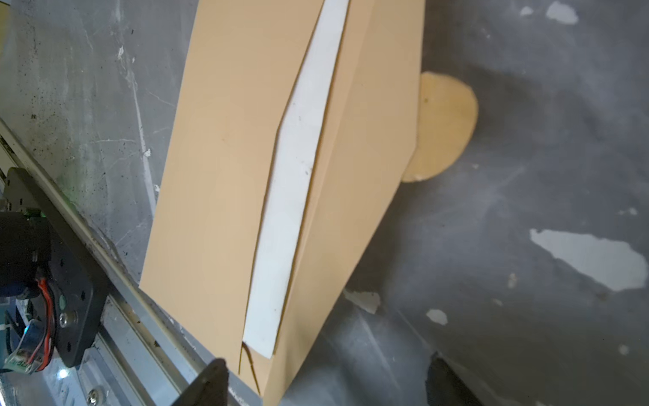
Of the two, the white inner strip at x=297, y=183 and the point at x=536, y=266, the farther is the white inner strip at x=297, y=183.
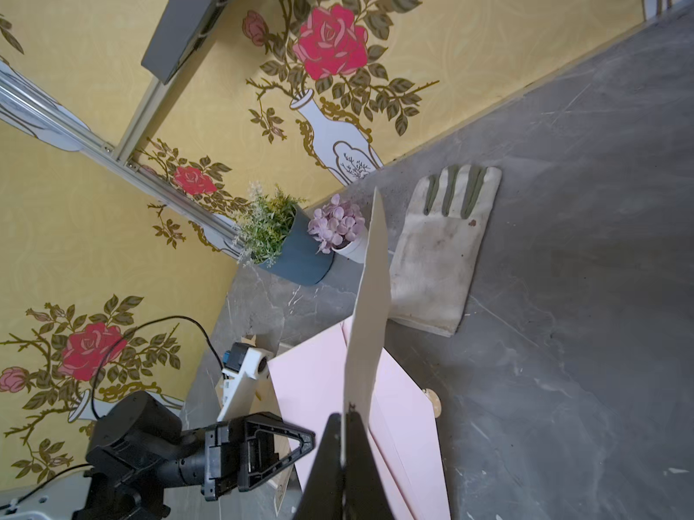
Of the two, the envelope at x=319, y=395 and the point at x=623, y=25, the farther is the point at x=623, y=25.
